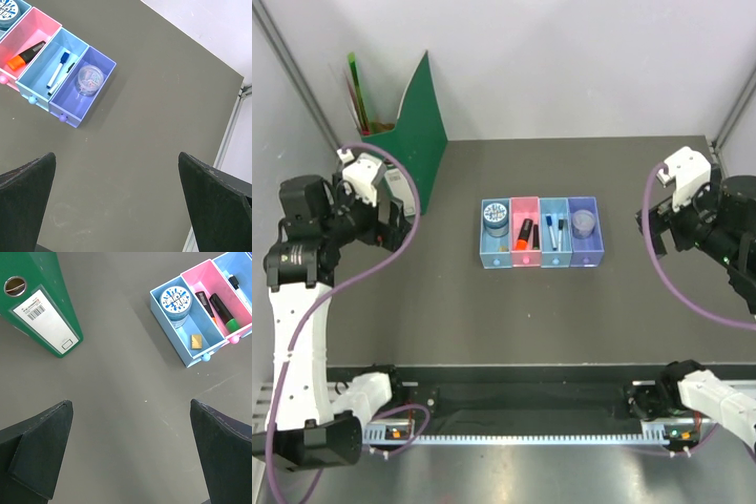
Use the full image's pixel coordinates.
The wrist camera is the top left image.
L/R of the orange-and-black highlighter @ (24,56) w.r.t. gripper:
left
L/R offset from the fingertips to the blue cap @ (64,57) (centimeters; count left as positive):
14
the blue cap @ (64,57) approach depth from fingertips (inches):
15
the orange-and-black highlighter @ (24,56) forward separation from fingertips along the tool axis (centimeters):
35
